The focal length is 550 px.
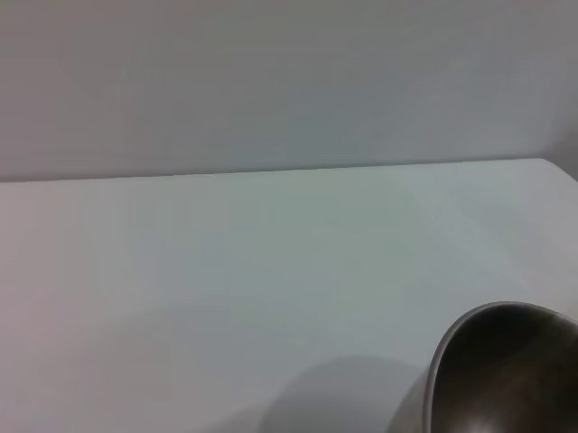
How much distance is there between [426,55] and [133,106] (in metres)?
0.228

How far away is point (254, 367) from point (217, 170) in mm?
178

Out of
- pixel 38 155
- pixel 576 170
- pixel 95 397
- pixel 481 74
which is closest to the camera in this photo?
pixel 95 397

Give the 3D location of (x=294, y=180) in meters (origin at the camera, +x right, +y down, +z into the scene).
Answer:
(0.010, -0.033, 0.477)

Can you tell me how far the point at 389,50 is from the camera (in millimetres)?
410

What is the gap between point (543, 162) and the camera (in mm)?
626

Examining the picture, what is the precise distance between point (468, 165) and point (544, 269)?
150 millimetres

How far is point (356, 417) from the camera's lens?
31.4 centimetres

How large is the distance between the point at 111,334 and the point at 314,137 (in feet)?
0.769

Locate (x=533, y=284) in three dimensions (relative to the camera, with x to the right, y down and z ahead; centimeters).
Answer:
(20.6, 5.4, 45.7)

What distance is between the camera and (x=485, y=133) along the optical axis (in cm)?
54.9

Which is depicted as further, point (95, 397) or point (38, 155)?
point (38, 155)

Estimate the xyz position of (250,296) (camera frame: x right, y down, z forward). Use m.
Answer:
(-0.021, 0.051, 0.359)

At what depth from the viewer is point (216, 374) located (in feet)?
1.008

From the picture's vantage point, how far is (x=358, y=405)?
1.053ft

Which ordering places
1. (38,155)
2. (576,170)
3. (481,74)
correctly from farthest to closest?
(576,170), (481,74), (38,155)

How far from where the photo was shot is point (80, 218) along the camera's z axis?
35.8 centimetres

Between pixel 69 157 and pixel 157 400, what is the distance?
0.174 meters

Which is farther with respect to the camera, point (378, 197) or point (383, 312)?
point (378, 197)

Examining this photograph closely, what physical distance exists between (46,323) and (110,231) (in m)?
0.081

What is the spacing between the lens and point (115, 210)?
1.225 feet

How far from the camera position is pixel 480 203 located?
534 mm

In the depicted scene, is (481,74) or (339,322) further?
(481,74)
